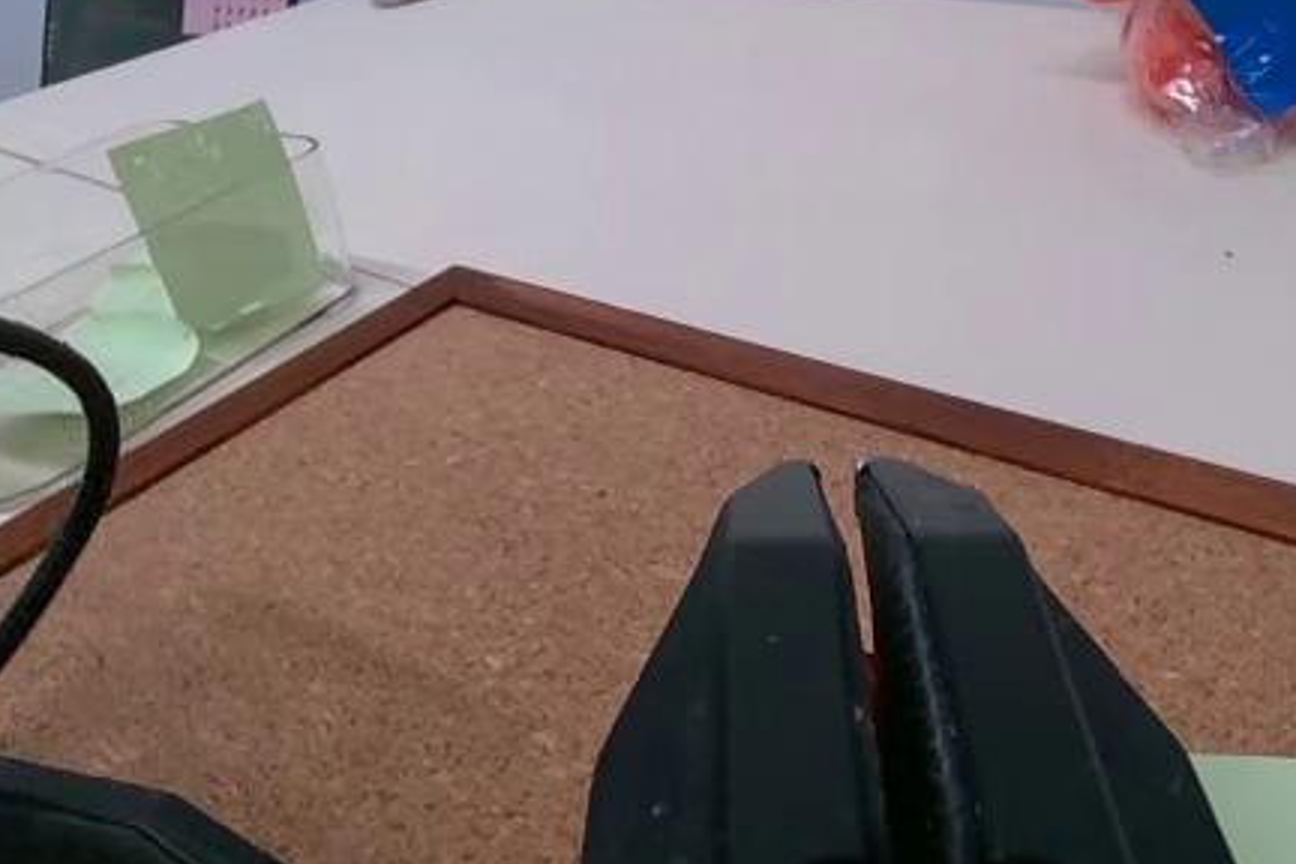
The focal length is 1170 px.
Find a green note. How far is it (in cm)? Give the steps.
Pixel: (211, 190)
Opposite edges: (188, 127), (256, 313)
Apparent span = √((256 - 188)² + (313 - 127)²) = 198 px
Real span ≈ 6.2 cm
Distance from the camera = focal length × real span / apparent span = 1170 × 6.2 / 198 = 36.6 cm
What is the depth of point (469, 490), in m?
0.286
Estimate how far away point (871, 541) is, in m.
0.087
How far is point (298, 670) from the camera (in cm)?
24.0
